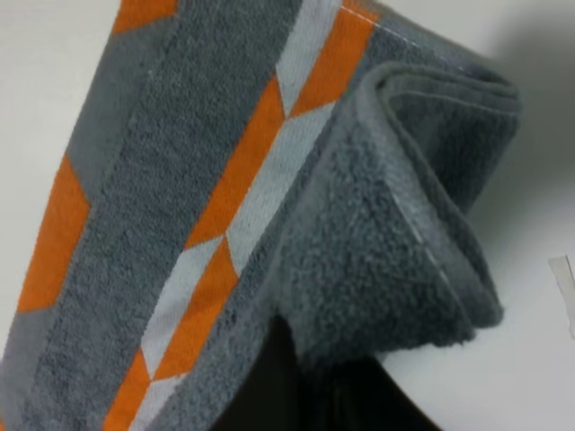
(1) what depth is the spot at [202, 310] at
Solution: 26.2 cm.
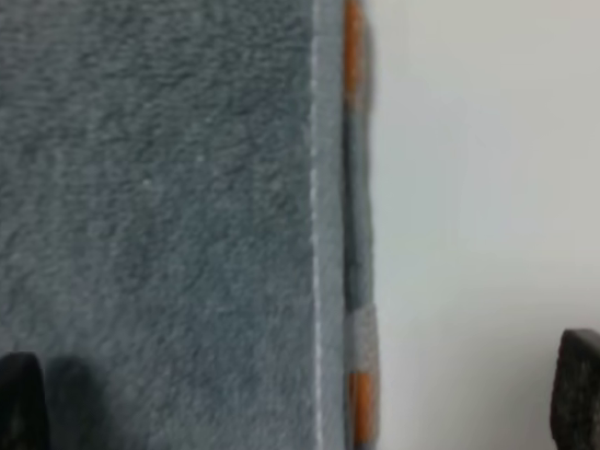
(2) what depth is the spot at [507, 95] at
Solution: 13.6 cm.
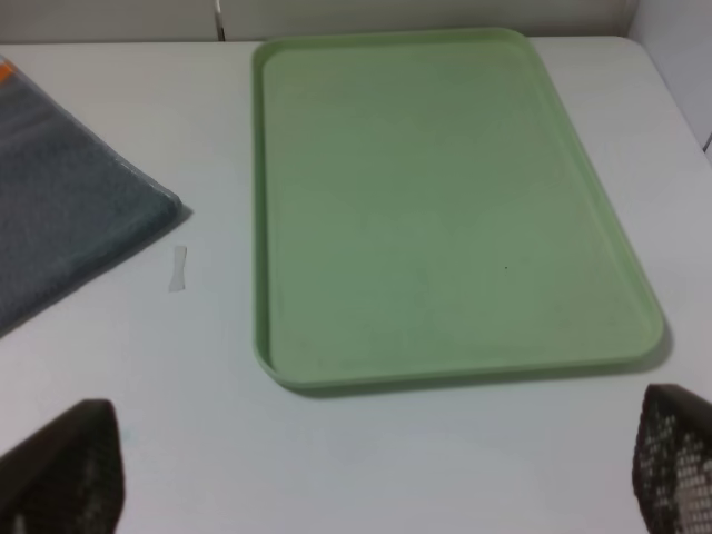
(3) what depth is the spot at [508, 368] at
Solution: 43.1 cm.
